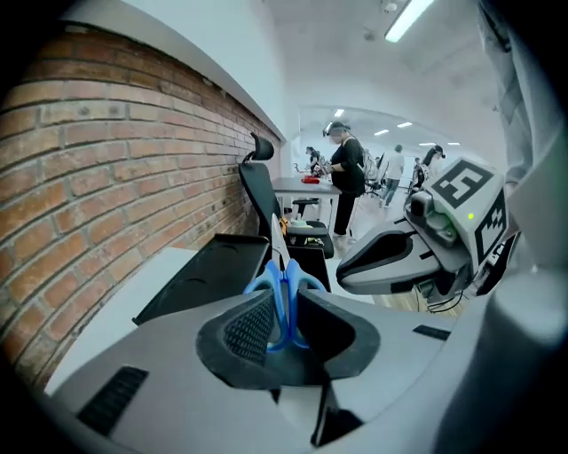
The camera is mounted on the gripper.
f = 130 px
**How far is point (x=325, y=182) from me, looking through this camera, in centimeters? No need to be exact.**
178

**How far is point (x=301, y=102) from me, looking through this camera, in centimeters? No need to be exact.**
204

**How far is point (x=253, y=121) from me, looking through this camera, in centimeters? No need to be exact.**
106

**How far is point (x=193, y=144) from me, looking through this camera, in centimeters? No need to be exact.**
48

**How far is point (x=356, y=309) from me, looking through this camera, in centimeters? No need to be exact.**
7

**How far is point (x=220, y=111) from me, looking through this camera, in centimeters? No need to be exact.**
60

